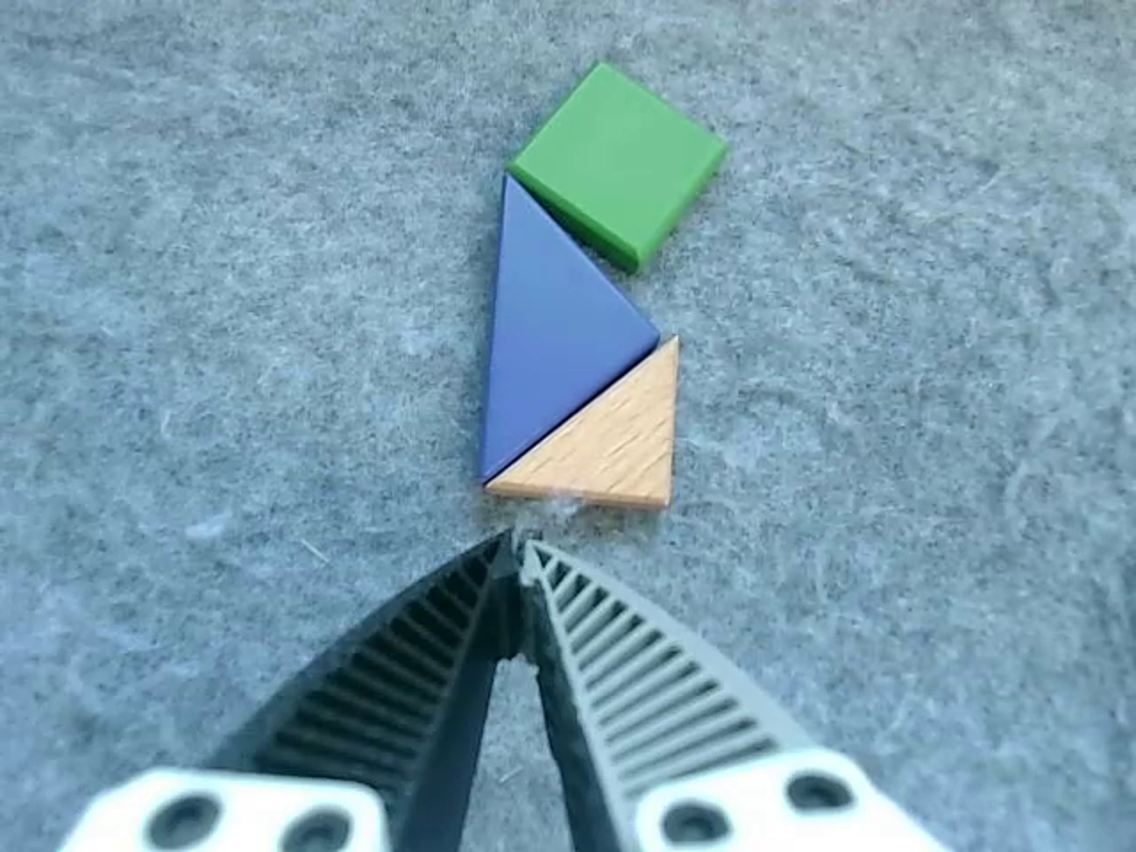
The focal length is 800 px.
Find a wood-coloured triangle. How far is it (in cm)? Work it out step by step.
Pixel: (607, 451)
Endpoints: (580, 411), (656, 507)
Apparent size = √((656 - 580)² + (507 - 411)²) = 122 px
True size ≈ 2.3 cm
Depth = focal length × true size / apparent size = 800 × 2.3 / 122 = 15.1 cm
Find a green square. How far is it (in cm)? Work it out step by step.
Pixel: (618, 160)
Endpoints: (553, 114), (683, 213)
Apparent size = √((683 - 553)² + (213 - 114)²) = 163 px
True size ≈ 3.4 cm
Depth = focal length × true size / apparent size = 800 × 3.4 / 163 = 16.7 cm
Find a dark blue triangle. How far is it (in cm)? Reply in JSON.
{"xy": [551, 347], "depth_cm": 15.4}
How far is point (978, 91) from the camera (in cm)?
18.4
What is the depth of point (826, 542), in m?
0.158
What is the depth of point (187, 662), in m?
0.144
